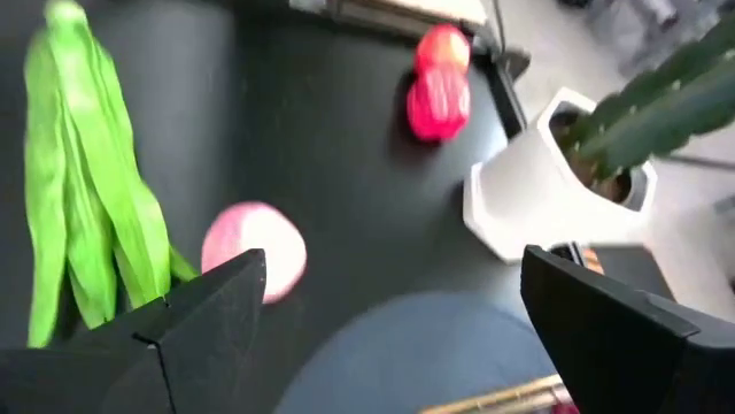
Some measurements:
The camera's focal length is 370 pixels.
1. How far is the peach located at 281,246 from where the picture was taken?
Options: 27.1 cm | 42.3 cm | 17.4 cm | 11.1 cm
27.1 cm
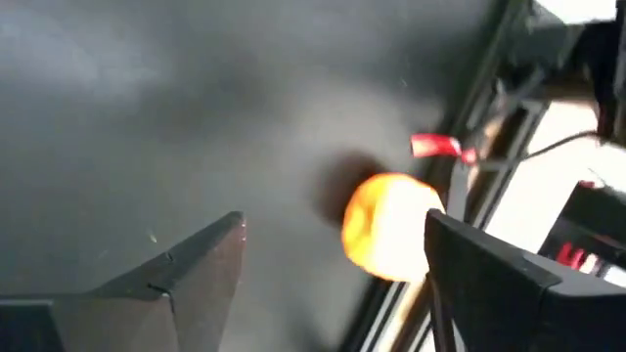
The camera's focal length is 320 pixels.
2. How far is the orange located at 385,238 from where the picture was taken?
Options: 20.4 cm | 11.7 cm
20.4 cm
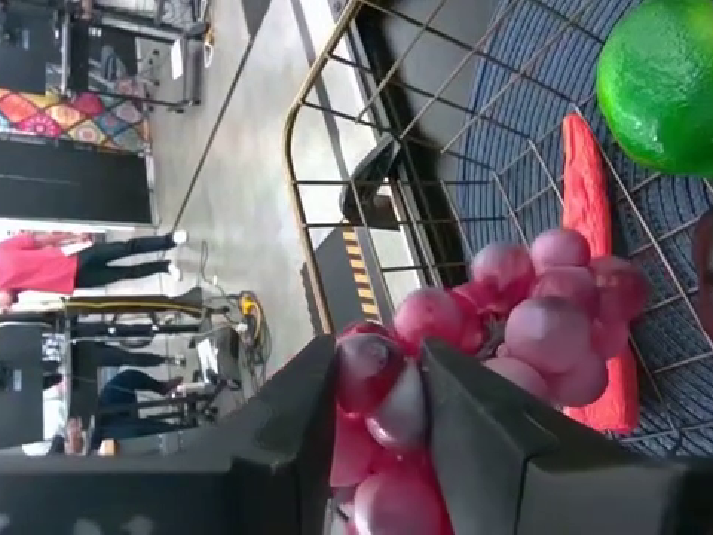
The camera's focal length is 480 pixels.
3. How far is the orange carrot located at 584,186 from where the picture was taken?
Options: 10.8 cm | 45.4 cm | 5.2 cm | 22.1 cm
22.1 cm
